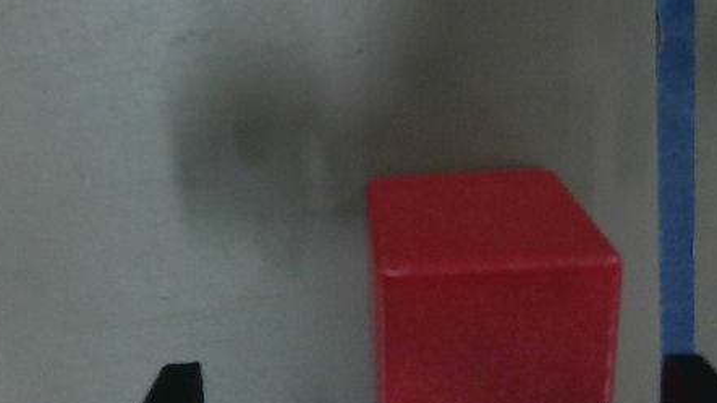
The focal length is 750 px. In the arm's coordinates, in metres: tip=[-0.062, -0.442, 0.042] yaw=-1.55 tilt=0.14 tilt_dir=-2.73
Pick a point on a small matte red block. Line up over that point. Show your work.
Small matte red block: at (499, 277)
Spot straight below the gripper: (426, 375)
Error right in the image ≈ 0.014 m
Error up in the image ≈ 0.027 m
Image right, in the arm's axes = (cos(yaw), sin(yaw)) = (cos(-1.55), sin(-1.55)) = (0.021, -1.000)
Image up, in the arm's axes = (-sin(yaw), cos(yaw)) = (1.000, 0.021)
Move = error right × image right + error up × image up = 0.014 × (0.021, -1.000) + 0.027 × (1.000, 0.021) = (0.027, -0.013) m
Goal = tip + move = (-0.062, -0.442) + (0.027, -0.013) = (-0.035, -0.455) m
Length of the move = √(0.027² + (-0.013)²) = 0.030 m
Lined up before the move (within 0.02 m)? 0.030 ≥ 0.02, so no
